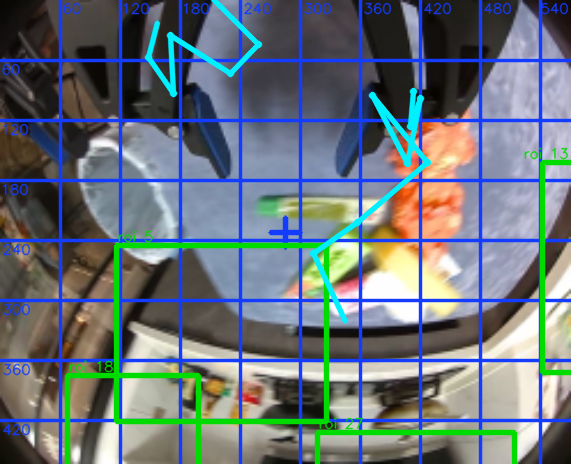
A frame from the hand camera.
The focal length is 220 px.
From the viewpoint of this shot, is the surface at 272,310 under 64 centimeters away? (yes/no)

yes

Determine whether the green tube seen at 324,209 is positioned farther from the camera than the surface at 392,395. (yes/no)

no

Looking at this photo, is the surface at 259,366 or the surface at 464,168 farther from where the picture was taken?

the surface at 259,366

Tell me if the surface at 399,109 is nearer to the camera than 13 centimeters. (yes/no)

yes

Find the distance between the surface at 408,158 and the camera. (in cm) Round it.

15 centimeters

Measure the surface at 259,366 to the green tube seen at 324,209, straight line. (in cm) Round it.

54 centimeters

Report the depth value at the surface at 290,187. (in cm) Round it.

23 centimeters

